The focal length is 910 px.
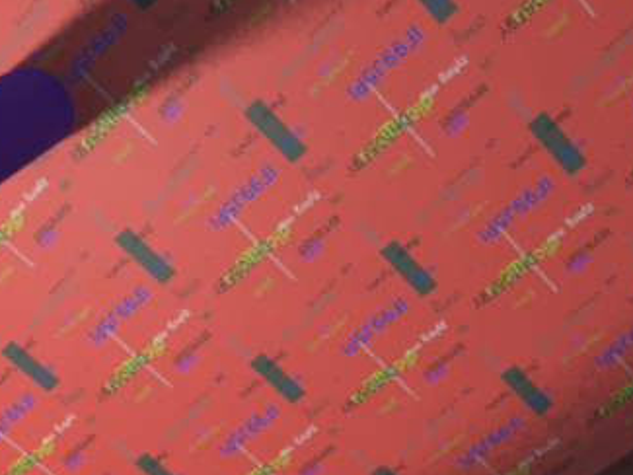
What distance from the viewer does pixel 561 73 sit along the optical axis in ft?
3.222

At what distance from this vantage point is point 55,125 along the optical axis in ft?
3.255

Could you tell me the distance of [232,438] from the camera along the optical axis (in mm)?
1176

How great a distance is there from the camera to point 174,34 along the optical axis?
3.309 ft

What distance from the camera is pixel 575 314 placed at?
1073 mm

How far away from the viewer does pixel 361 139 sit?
1.027 meters

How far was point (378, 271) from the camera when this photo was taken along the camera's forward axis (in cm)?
107.8

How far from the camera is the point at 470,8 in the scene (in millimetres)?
970

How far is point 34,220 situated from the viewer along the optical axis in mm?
1097
